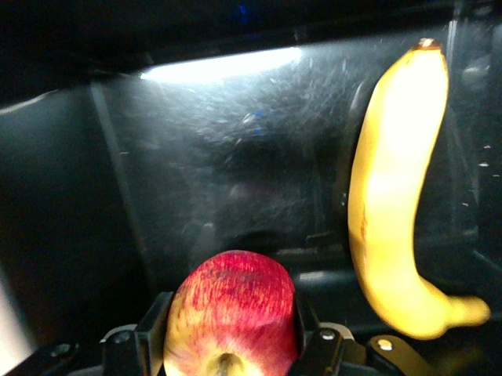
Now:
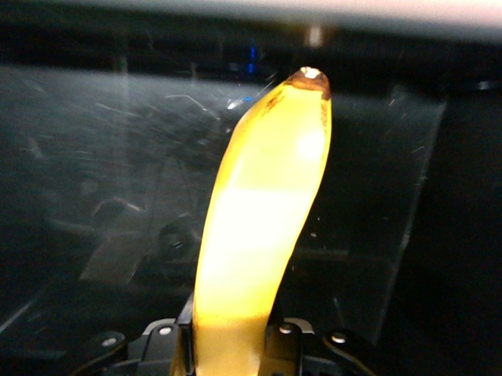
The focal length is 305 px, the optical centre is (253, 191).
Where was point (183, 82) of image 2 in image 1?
[348, 43]
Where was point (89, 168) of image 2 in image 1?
[264, 144]
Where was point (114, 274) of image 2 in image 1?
[290, 244]
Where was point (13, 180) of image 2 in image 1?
[198, 170]
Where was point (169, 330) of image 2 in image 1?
on the gripper
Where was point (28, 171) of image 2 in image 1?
[211, 159]
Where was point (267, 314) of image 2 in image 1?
moved
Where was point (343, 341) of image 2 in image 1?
on the gripper
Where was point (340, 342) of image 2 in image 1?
on the gripper
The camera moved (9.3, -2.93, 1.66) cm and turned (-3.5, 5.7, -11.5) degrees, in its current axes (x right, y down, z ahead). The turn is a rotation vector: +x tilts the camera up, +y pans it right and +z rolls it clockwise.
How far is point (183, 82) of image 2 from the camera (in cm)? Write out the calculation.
In image 1: (348, 43)
Lens distortion: small
Without the rotation = (348, 43) rotated by (3.5, -5.7, 11.5) degrees = (347, 44)
Shift in x = 347 - 183 = 164 px
Pixels from centre = 347 - 253 = 94 px
Depth = (focal length * move right - pixels from centre * move ahead) / shift = (305 * 9.3 - 94 * 1.66) / 164 = (2836.5 - 156.04) / 164 = 2680.46 / 164 = 16.3 cm
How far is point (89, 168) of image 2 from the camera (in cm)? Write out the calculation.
In image 1: (264, 144)
Lens distortion: small
Without the rotation = (264, 144) rotated by (3.5, -5.7, 11.5) degrees = (245, 125)
Shift in x = 245 - 89 = 156 px
Pixels from centre = 245 - 253 = -8 px
Depth = (focal length * move right - pixels from centre * move ahead) / shift = (305 * 9.3 - (-8) * 1.66) / 156 = (2836.5 - (-13.28)) / 156 = 2849.78 / 156 = 18.3 cm
